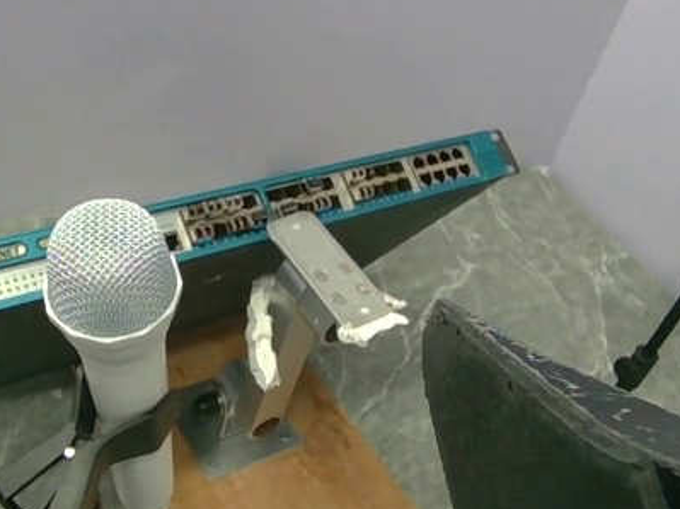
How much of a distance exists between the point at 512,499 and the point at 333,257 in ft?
1.28

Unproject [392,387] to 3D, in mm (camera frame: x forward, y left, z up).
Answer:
(784, -52, -137)

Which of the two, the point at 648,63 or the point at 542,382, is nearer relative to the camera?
the point at 542,382

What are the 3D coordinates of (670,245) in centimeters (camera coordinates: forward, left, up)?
(106.1, -44.2, 1.3)

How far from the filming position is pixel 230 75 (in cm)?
85.5

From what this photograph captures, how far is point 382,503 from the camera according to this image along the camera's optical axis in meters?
0.66

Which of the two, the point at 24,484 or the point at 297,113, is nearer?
the point at 24,484

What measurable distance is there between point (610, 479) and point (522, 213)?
1.04m

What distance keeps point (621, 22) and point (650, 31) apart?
49 millimetres

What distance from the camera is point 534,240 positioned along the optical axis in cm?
104.4

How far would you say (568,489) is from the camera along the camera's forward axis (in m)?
0.09

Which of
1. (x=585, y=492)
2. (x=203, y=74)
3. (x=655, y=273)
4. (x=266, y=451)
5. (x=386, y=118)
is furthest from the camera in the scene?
(x=655, y=273)

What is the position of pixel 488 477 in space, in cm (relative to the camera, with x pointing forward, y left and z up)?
(11.7, -2.2, -3.4)

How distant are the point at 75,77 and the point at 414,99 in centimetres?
45.7

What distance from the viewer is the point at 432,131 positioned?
1.07 meters

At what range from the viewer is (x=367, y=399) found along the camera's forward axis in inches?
30.10

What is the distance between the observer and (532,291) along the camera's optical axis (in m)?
0.96

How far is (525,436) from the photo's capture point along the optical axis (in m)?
0.10

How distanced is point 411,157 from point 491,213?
0.50m

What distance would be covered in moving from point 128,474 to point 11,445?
329 millimetres

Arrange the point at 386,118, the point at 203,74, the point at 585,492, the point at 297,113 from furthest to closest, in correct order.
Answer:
the point at 386,118 → the point at 297,113 → the point at 203,74 → the point at 585,492

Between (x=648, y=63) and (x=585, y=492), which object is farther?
(x=648, y=63)

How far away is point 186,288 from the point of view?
1.830 ft
